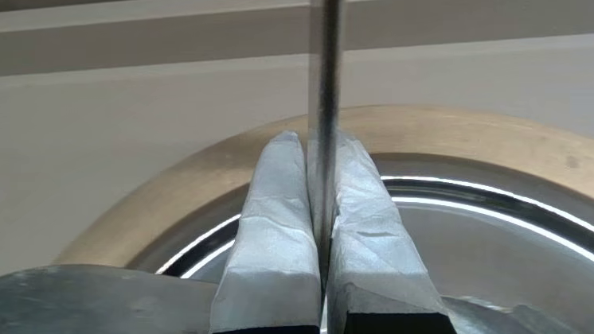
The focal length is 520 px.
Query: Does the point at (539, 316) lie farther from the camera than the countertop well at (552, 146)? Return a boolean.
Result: false
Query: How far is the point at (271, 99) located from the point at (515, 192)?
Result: Estimated: 12.0 cm.
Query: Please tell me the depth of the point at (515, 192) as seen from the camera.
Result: The point at (515, 192) sits about 20.6 cm away.
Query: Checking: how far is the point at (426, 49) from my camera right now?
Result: About 26.8 cm from the camera.
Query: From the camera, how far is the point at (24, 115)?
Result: 26.8 cm from the camera.
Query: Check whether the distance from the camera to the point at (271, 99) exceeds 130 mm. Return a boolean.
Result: true
